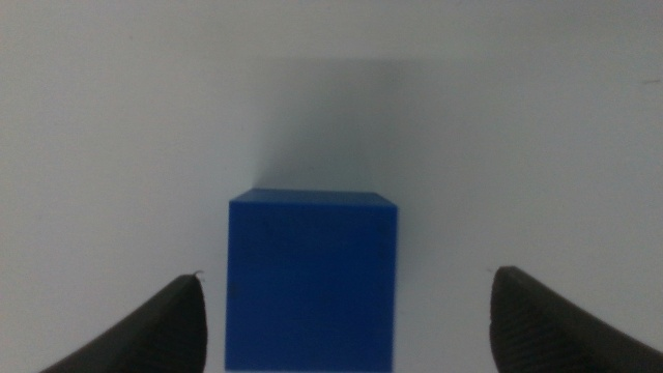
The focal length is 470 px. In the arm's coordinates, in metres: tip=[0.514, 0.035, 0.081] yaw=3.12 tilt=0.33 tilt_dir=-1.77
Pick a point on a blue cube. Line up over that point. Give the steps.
Blue cube: at (312, 280)
Where the gripper would land: (342, 274)
Gap right in the picture ≈ -0.010 m
Gap up in the picture ≈ -0.002 m
Picture right, in the arm's axes = (cos(yaw), sin(yaw)) = (cos(3.12), sin(3.12)) = (-1.000, 0.022)
Picture up, in the arm's axes = (-sin(yaw), cos(yaw)) = (-0.022, -1.000)
Move = gap right × picture right + gap up × picture up = -0.010 × (-1.000, 0.022) + (-0.002) × (-0.022, -1.000) = (0.010, 0.002) m
New position = tip + move = (0.514, 0.035) + (0.010, 0.002) = (0.524, 0.037) m
Distance to move = √(0.010² + 0.002²) = 0.010 m
Lined up before moving (within 0.02 m)? 0.010 < 0.02, so yes
